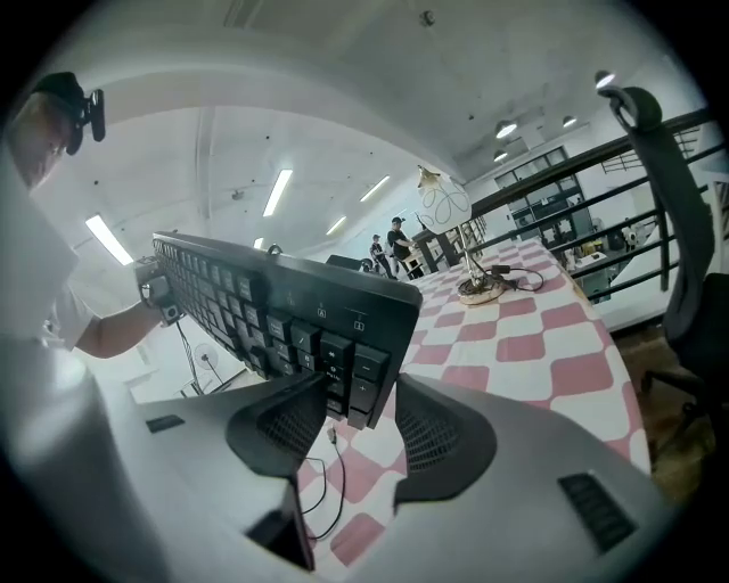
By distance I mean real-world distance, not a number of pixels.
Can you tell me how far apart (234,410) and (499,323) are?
1.407ft

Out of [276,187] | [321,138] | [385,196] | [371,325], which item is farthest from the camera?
[385,196]

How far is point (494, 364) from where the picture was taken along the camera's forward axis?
0.757ft

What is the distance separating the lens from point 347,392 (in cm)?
8.6

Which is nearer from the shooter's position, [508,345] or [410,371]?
[508,345]

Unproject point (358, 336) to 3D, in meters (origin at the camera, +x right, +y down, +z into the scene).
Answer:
(-0.003, 0.022, 0.074)

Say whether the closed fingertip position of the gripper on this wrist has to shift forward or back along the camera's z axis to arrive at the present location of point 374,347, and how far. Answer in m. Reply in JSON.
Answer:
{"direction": "back", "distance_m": 0.033}

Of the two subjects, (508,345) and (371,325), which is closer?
(371,325)

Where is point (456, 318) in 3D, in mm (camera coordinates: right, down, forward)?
(251, 86, 433)

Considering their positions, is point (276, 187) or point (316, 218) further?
point (316, 218)

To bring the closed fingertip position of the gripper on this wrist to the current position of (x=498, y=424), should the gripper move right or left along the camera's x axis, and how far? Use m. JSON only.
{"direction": "right", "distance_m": 0.056}

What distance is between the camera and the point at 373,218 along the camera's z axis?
608.8 cm

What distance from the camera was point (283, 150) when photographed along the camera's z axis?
2.636 m

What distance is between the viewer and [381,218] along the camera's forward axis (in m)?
5.897

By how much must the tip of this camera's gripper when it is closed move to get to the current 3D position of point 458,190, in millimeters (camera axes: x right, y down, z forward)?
(230, -280, 241)

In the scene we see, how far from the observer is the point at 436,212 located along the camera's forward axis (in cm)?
37.2

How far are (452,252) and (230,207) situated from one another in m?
4.475

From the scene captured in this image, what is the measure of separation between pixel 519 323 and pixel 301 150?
4.224 metres

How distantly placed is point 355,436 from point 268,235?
6.409 m

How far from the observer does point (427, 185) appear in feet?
1.263

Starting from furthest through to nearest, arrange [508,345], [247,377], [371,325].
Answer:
[247,377]
[508,345]
[371,325]

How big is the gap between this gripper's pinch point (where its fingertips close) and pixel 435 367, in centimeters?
27.4

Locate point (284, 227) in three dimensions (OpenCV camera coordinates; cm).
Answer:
(-276.0, -206.1, 548.6)

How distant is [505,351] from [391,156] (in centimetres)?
589.2

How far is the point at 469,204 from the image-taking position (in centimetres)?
35.2

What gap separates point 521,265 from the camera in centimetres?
46.2

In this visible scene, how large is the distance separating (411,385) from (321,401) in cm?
5.1
